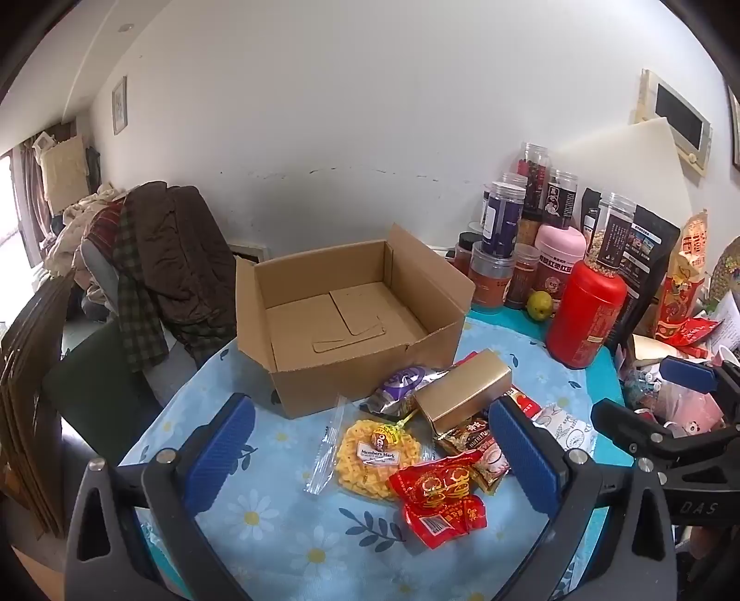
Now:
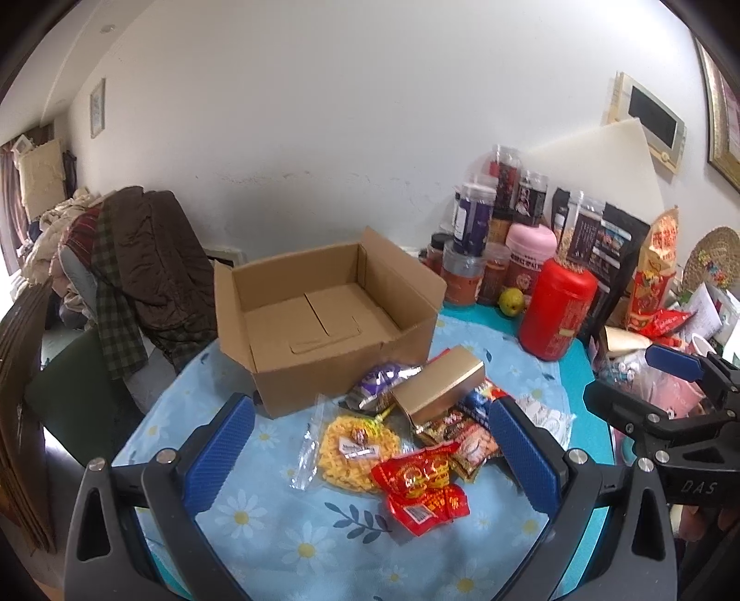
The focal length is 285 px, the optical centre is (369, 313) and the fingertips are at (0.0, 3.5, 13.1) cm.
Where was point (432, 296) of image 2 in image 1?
[460, 297]
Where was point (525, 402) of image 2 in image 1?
[551, 411]
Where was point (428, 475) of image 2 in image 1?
[448, 485]
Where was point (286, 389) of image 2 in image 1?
[306, 390]
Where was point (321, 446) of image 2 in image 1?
[338, 450]
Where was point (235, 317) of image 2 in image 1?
[256, 314]
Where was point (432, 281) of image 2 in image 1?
[460, 281]
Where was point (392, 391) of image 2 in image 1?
[415, 395]
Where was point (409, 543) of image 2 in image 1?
[423, 554]
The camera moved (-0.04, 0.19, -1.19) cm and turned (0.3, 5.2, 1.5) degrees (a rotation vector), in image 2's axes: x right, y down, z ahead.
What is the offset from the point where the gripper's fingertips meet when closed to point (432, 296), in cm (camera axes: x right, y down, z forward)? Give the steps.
In image 1: (460, 297)
Lens distortion: small
Corrected for the turn = (460, 297) rotated by (-0.3, -5.2, -1.5) degrees = (432, 297)
Shift in y = 297 - 296 = 1 px, too small to triangulate
Depth by eye ≈ 35.6 cm
Right of the camera ≈ 8.1 cm
Down from the camera ≈ -2.2 cm
From the fingertips = (right, down, depth) - fingertips = (8.1, -2.2, 35.6) - (0.0, 3.5, 13.1) = (8.1, -5.7, 22.5) cm
Between the fingers? no
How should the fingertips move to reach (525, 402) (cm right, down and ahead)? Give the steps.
In image 1: (551, 411)
Lens distortion: too large to triangulate
Depth by eye ≈ 29.3 cm
Right of the camera ≈ 18.8 cm
Down from the camera ≈ 10.8 cm
From the fingertips = (right, down, depth) - fingertips = (18.8, 10.8, 29.3) - (0.0, 3.5, 13.1) = (18.8, 7.3, 16.2) cm
Between the fingers? no
